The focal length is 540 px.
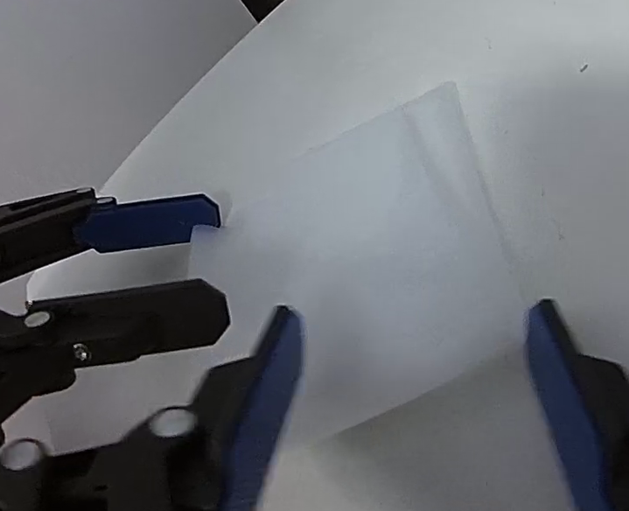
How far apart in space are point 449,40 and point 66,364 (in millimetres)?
174

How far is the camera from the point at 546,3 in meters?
0.173

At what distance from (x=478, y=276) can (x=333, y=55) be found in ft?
0.467

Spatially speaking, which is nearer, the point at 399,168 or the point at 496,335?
the point at 496,335

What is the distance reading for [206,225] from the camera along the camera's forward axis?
21.7 centimetres

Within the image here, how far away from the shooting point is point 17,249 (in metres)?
0.178

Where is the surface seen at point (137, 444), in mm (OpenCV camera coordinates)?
(-29, 30, 79)

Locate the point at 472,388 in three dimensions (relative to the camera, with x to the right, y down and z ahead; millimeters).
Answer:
(36, 32, 121)

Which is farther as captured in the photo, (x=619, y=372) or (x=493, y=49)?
(x=493, y=49)

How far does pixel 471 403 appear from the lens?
12.0cm

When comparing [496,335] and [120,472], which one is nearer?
[120,472]

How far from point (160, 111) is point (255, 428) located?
402 millimetres

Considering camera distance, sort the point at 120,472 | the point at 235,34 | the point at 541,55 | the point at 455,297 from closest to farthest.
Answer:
the point at 120,472
the point at 455,297
the point at 541,55
the point at 235,34

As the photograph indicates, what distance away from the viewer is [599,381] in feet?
0.267

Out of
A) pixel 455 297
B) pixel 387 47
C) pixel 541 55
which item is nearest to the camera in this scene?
pixel 455 297

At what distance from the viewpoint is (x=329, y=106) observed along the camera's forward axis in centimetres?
21.3

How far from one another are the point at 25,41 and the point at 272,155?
27.9 centimetres

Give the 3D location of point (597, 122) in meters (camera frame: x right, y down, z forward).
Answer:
(0.080, -0.037, 0.136)

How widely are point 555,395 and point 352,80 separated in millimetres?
161

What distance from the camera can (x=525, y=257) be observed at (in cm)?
13.0

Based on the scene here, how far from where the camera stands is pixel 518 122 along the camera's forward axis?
153 mm

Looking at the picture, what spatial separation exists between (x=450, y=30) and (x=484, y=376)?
14.1cm

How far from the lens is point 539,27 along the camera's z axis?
0.169 metres
